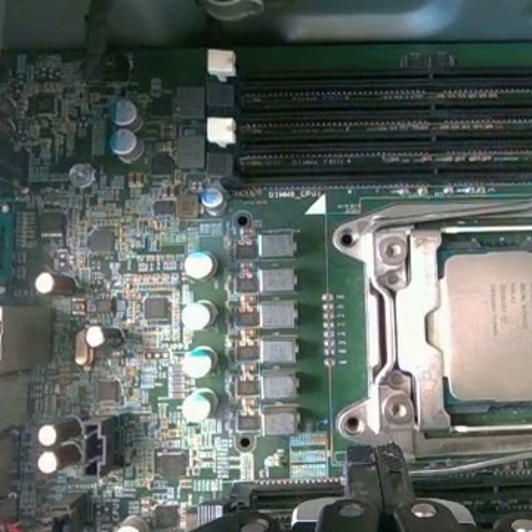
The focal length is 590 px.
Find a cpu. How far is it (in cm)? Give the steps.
Location: (512, 321)
Opposite edges: (499, 252), (510, 401)
Apparent size = √((510 - 499)² + (401 - 252)²) = 149 px
Actual size ≈ 4.3 cm
Distance from the camera = focal length × actual size / apparent size = 590 × 4.3 / 149 = 17.0 cm
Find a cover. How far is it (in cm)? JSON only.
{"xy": [417, 331], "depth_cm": 17.1}
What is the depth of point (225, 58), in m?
0.17
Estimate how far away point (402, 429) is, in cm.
17.1
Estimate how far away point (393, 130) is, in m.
0.18
